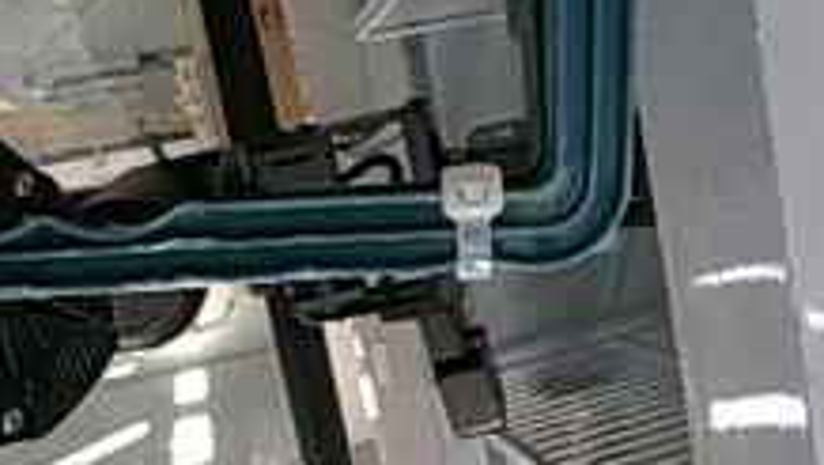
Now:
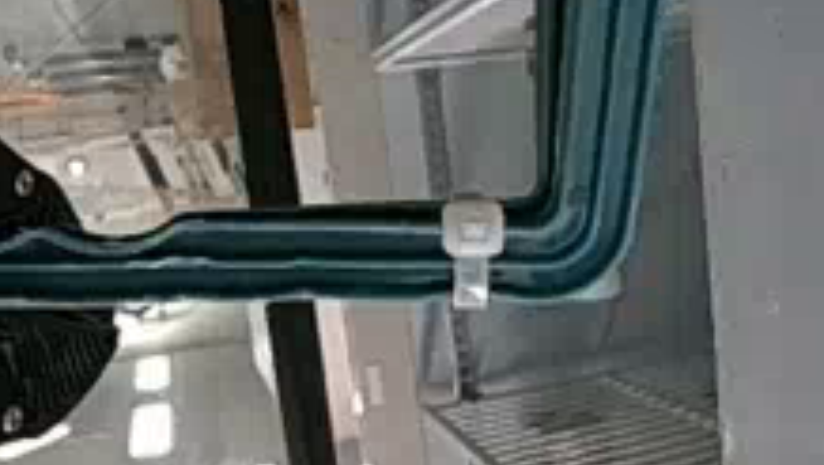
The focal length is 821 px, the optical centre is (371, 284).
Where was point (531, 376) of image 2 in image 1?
[540, 344]
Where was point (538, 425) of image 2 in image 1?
[547, 390]
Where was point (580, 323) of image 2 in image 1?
[590, 289]
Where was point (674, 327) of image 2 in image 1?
hidden
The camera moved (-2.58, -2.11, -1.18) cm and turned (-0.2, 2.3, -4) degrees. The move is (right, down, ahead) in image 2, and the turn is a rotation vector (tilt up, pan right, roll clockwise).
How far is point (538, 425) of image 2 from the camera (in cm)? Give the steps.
In image 1: (547, 390)
Lens distortion: small
Without the rotation = (547, 390) rotated by (0.2, -2.3, 4) degrees = (505, 397)
Shift in x = 505 − 538 = -33 px
Pixels from centre = 505 − 371 = 134 px
Depth = (focal length × move right − pixels from centre × move ahead) ÷ shift = (821 × (-2.58) − 134 × (-1.18)) ÷ (-33) = (-2118.18 − (-158.12)) ÷ (-33) = -1960.06 ÷ (-33) = 59.4 cm
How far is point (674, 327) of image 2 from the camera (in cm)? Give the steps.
In image 1: hidden, so can't triangulate
Depth by eye ≈ 73.6 cm
